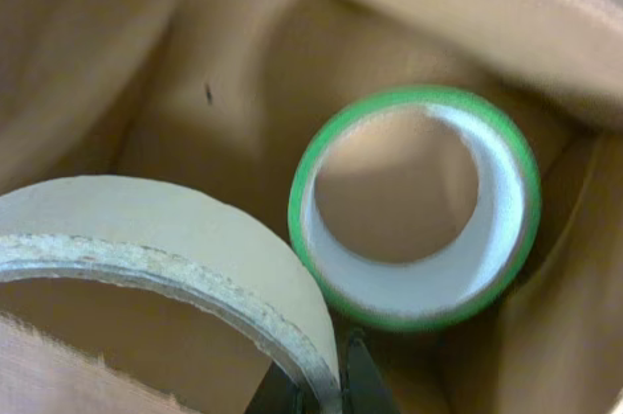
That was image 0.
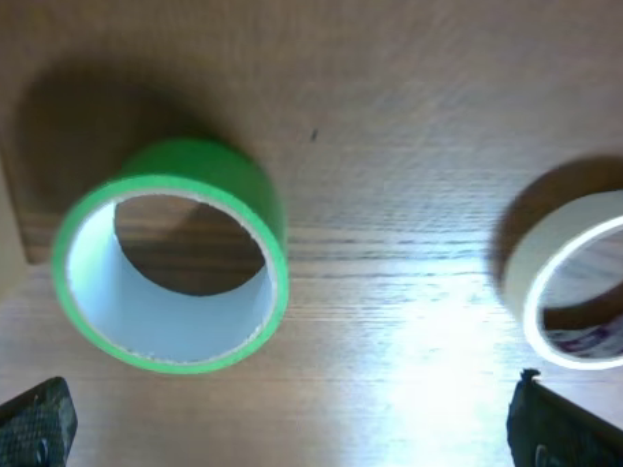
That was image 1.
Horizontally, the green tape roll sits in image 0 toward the right.
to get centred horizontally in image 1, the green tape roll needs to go right.
